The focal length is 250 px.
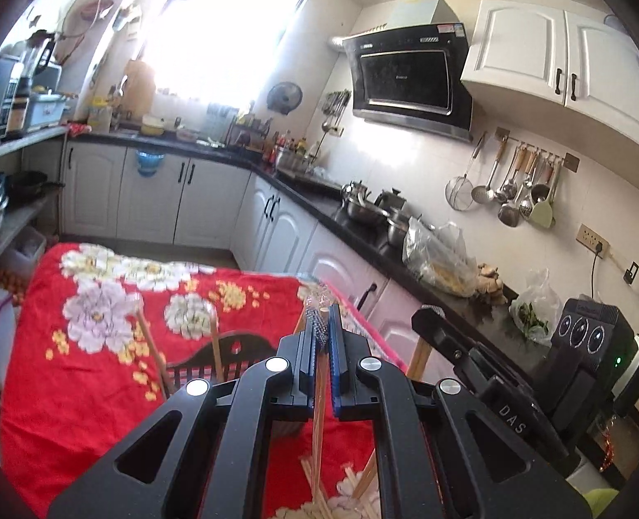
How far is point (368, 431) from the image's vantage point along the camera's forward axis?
13.38 inches

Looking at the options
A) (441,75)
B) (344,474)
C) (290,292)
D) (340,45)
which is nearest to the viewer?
(344,474)

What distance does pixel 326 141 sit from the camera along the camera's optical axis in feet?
6.130

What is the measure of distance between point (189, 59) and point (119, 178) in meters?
1.132

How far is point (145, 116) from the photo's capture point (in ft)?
4.174

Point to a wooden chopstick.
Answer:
(318, 426)

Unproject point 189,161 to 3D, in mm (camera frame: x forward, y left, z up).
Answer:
(1283, 766, 577)

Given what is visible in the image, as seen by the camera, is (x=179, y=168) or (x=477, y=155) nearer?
(x=477, y=155)

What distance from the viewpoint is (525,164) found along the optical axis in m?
0.761

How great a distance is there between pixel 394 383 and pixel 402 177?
1.406 metres

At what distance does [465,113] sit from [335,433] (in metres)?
1.252

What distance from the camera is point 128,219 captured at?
4.063 ft

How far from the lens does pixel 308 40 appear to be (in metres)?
1.635

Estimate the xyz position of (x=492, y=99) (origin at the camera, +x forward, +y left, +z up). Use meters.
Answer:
(0.709, -0.717, 0.656)

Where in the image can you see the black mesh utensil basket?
[203,360]

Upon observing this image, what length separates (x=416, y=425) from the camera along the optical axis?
51 millimetres

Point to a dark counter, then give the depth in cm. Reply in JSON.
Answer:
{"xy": [360, 236], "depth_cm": 78.4}

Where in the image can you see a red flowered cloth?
(71, 364)

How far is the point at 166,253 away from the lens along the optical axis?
1.448 meters

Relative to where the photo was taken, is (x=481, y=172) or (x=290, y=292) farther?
(x=481, y=172)

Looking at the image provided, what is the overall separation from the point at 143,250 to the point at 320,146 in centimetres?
145.2
